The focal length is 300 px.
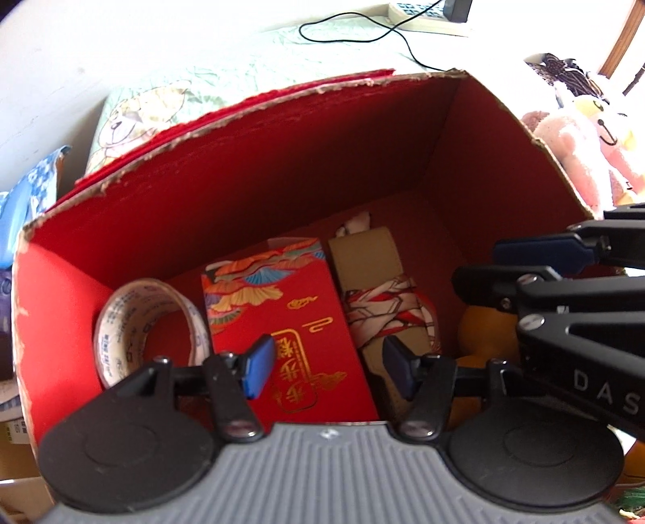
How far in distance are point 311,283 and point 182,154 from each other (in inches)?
4.13

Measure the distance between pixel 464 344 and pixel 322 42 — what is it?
18.62 inches

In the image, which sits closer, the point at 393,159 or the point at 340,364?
the point at 340,364

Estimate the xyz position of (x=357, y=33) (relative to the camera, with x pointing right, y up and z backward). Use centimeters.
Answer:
(4.2, 40.4, -39.9)

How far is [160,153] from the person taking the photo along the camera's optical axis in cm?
12.1

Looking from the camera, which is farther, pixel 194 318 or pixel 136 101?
pixel 136 101

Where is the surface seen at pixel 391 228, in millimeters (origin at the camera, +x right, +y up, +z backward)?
(50, 34, -250)

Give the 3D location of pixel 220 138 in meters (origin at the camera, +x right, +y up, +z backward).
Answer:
(-0.056, 0.064, -0.132)

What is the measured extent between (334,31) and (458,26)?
0.246 meters

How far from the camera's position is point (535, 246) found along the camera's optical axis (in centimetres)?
11.7

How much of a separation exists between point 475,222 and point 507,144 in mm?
74

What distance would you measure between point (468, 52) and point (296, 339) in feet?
1.811

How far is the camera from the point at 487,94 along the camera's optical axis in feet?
0.468

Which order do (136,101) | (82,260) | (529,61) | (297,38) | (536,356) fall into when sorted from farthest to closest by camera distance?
1. (529,61)
2. (297,38)
3. (136,101)
4. (82,260)
5. (536,356)

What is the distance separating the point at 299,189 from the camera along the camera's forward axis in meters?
0.199

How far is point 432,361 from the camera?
97 millimetres

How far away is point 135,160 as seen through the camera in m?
0.120

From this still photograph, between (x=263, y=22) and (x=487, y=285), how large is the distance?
55.5cm

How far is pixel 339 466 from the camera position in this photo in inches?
1.86

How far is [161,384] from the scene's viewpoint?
0.072m

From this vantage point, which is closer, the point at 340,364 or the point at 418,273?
the point at 340,364

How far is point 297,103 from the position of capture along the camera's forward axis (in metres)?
0.133

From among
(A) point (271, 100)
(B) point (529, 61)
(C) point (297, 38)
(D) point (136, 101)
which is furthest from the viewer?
(B) point (529, 61)
